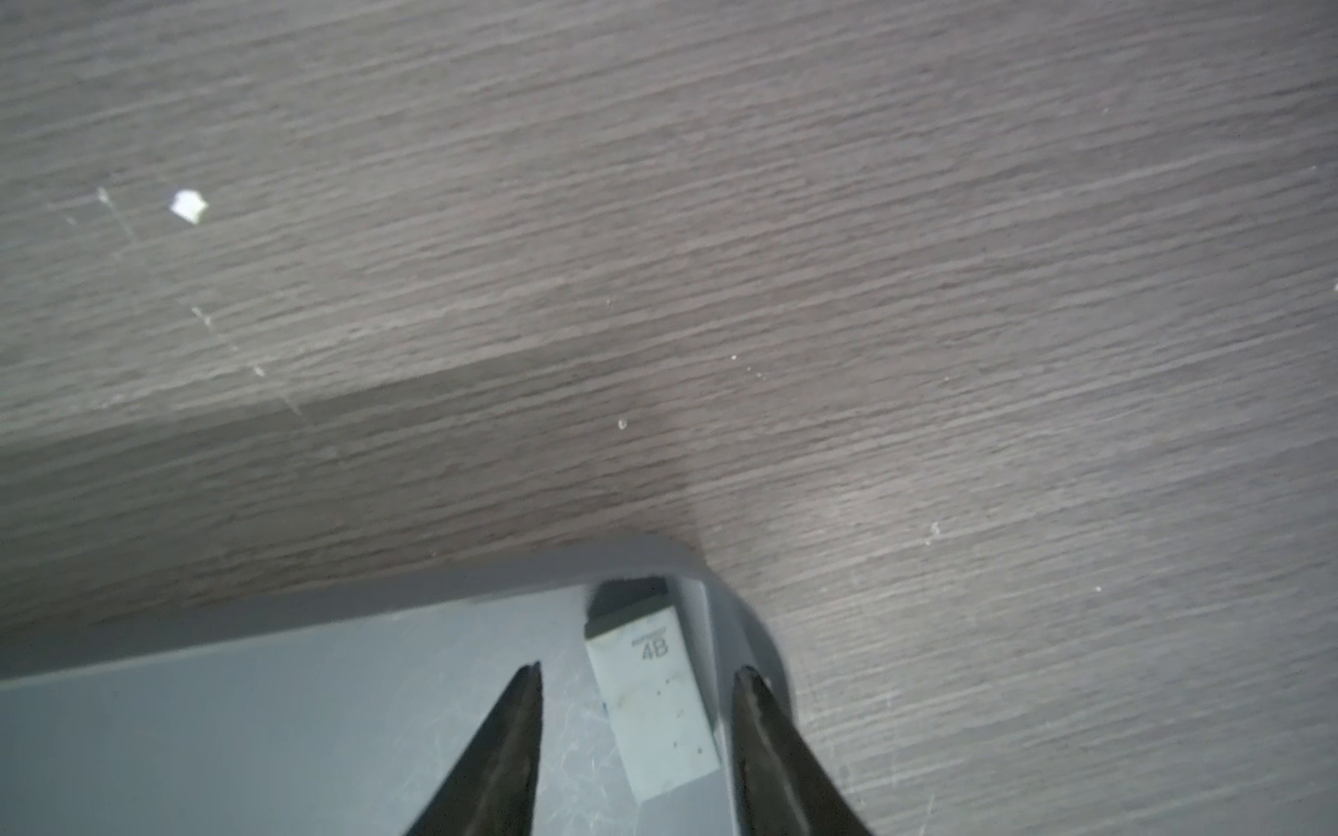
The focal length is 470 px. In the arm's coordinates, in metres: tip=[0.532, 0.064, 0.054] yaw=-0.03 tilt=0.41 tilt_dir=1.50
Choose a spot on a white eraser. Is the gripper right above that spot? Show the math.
White eraser: pixel (638, 654)
Where the gripper would land: (648, 639)
Offset right in the picture ≈ -0.002 m
Offset up in the picture ≈ -0.003 m
Picture right, in the arm's axes = (cos(yaw), sin(yaw)) = (cos(-0.03), sin(-0.03)) = (1.000, -0.030)
Picture up, in the arm's axes = (-sin(yaw), cos(yaw)) = (0.030, 1.000)
Move = offset right × picture right + offset up × picture up = -0.002 × (1.000, -0.030) + (-0.003) × (0.030, 1.000) = (-0.002, -0.003) m
Goal = tip + move = (0.532, 0.064) + (-0.002, -0.003) = (0.530, 0.061) m
Length of the move = √((-0.002)² + (-0.003)²) = 0.004 m
Lined up (within 0.02 m)? 0.004 < 0.02, so yes
